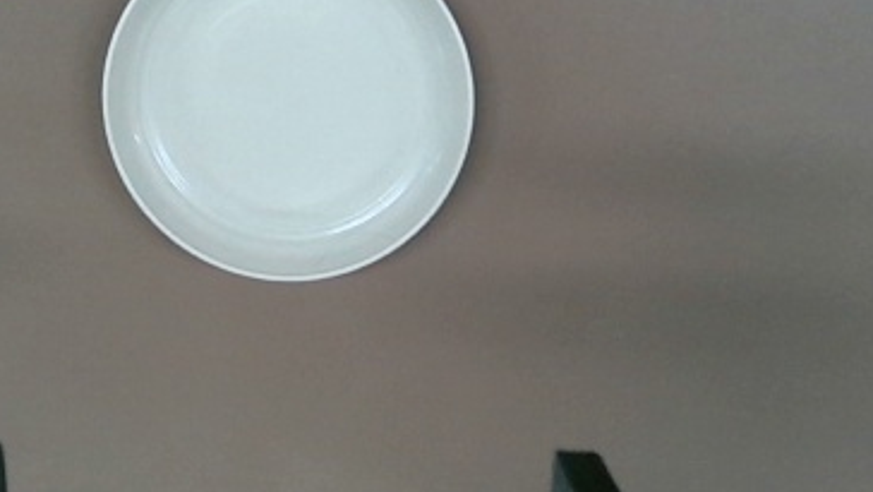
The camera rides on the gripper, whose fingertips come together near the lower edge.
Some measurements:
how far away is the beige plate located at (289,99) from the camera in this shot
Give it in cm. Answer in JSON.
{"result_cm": 52.1}
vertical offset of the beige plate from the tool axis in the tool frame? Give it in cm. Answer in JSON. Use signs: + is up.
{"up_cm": 3.7}
